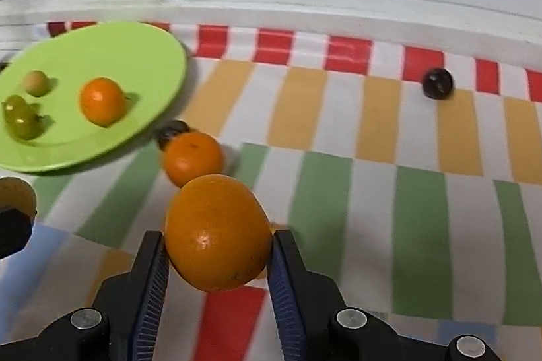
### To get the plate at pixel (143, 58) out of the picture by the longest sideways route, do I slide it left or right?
right

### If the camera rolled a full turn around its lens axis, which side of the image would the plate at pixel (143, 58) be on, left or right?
left

